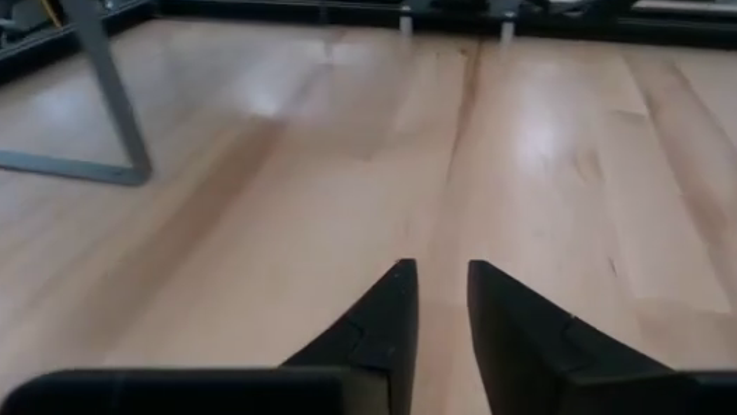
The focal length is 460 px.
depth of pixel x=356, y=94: 14 inches
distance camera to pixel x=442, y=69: 16 inches
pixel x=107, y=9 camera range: 20 inches
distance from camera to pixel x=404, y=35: 19 inches
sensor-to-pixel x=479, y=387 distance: 6 inches
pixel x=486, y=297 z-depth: 3 inches
